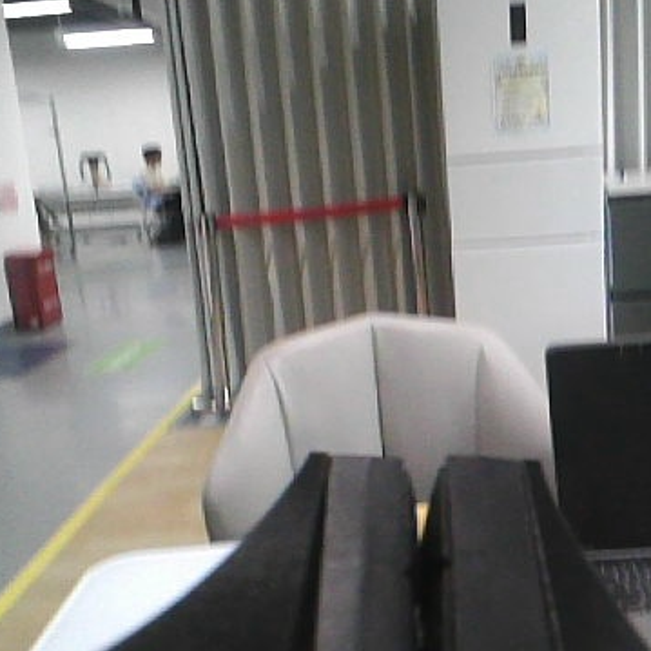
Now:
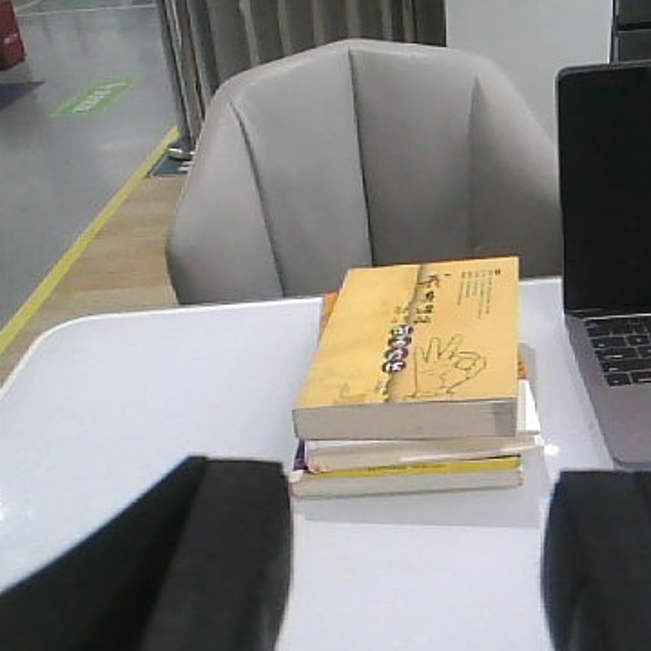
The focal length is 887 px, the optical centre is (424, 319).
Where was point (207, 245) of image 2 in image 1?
[241, 491]
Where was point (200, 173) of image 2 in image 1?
[238, 426]
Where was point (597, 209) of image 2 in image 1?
[586, 459]
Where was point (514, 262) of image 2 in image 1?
hidden
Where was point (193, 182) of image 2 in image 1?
[231, 433]
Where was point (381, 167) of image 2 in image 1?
[398, 422]
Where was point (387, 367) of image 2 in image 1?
hidden
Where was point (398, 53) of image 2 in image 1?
[413, 325]
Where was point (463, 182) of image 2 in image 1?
[471, 436]
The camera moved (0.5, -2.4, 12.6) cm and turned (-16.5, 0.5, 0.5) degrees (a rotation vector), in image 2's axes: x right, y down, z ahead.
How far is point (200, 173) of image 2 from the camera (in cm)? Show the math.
Match in image 1: (238, 426)
Lens distortion: small
With the camera's turn undone = (238, 426) rotated by (16.5, -0.5, -0.5) degrees = (228, 170)
Shift in x = 228 - 200 = 28 px
Pixels from centre = 228 - 424 = -196 px
Depth = (focal length * move right - pixels from centre * move ahead) / shift = (887 * 0.5 - (-196) * 12.6) / 28 = (443.5 - (-2469.6)) / 28 = 2913.1 / 28 = 104.0 cm
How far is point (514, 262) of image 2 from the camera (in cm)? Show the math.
Match in image 1: hidden, so can't triangulate
Depth ~ 72.7 cm
